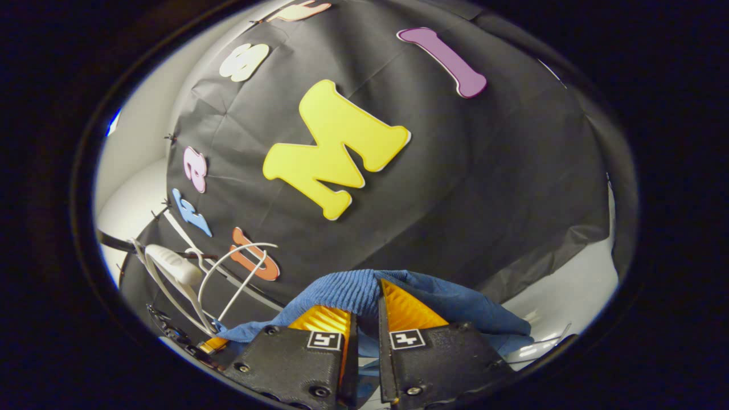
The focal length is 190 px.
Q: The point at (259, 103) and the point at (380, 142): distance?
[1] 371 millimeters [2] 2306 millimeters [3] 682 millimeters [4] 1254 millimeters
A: 1
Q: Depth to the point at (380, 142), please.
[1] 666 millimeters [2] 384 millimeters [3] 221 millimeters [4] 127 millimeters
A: 2
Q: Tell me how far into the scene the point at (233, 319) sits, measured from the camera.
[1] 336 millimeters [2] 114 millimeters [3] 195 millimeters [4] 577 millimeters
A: 4
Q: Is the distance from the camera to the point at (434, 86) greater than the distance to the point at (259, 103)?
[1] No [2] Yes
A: 1
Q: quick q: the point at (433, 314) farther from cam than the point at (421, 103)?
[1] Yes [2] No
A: 2
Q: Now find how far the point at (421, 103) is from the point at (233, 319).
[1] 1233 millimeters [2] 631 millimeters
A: 1
